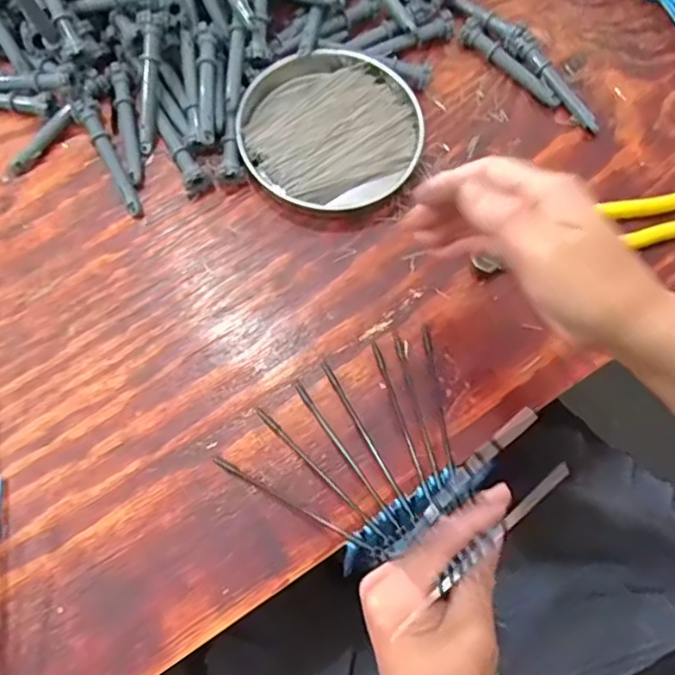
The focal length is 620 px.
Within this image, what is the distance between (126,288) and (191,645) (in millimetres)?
232

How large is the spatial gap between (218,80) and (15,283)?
8.06 inches

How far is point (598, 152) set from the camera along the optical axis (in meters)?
0.476

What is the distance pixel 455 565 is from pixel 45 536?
24.7 centimetres

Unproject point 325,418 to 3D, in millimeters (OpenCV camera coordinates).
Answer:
(-8, 52, 400)

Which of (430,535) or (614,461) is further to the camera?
(614,461)

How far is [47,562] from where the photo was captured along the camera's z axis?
37.0cm

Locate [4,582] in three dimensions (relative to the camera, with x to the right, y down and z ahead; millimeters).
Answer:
(-196, 145, 366)

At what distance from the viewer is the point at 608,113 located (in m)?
0.488

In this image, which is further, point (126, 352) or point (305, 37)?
point (305, 37)

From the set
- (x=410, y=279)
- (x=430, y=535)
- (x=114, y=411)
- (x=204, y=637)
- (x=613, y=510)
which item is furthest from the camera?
(x=613, y=510)

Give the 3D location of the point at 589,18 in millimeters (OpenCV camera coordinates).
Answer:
(208, -264, 513)

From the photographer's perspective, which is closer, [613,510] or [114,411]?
[114,411]

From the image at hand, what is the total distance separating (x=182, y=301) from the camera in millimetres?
425

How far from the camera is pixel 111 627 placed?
1.184 ft

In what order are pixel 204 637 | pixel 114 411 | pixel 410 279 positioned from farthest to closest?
pixel 410 279 > pixel 114 411 > pixel 204 637

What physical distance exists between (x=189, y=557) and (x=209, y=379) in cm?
11.2

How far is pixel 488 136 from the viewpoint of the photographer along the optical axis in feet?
1.583

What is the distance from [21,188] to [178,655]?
33.6 cm

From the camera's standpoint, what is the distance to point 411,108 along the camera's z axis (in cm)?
46.5

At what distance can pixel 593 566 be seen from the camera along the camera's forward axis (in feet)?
1.575

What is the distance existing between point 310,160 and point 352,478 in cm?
22.8

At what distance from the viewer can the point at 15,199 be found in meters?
0.447
